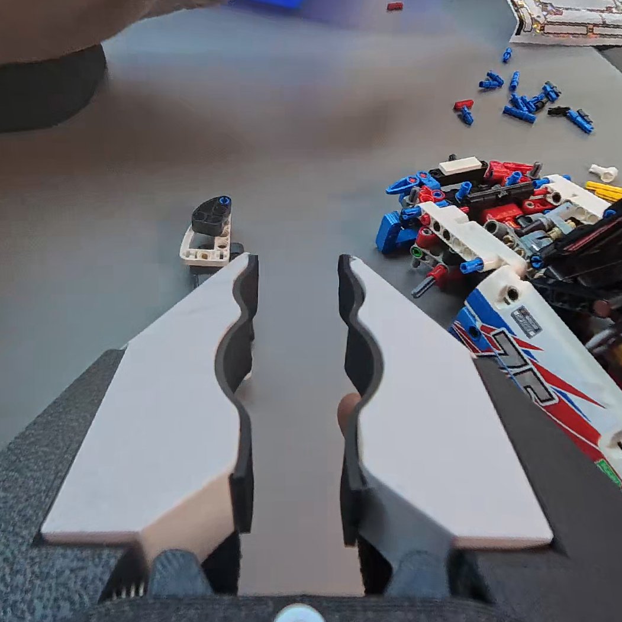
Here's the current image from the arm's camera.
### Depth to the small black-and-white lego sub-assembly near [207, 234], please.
The z-distance from the camera to the small black-and-white lego sub-assembly near [207, 234] is 25.3 centimetres.

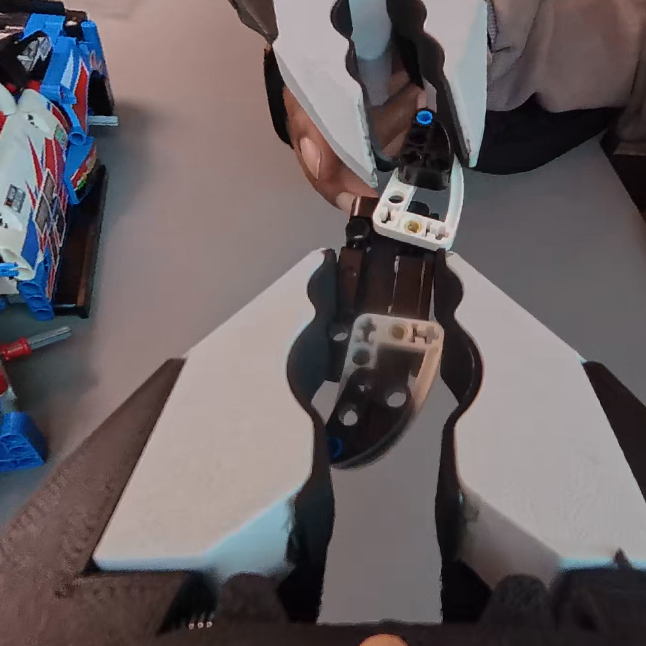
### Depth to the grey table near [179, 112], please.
The z-distance from the camera to the grey table near [179, 112] is 33.6 centimetres.

